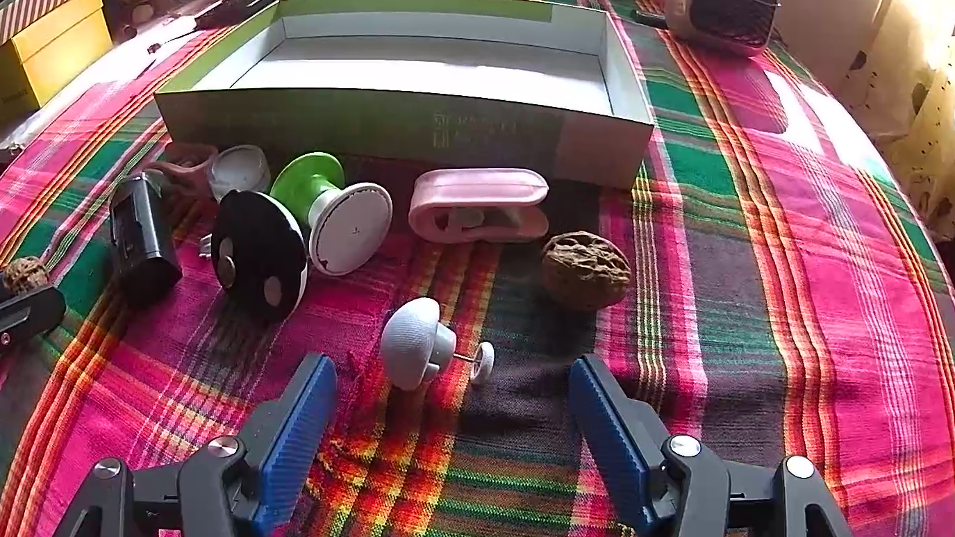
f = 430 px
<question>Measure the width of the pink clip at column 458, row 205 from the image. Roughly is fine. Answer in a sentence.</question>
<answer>The real width of the pink clip at column 458, row 205 is roughly 1 inch.</answer>
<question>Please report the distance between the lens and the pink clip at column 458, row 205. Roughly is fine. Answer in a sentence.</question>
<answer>The distance between the lens and the pink clip at column 458, row 205 is 6 inches.</answer>
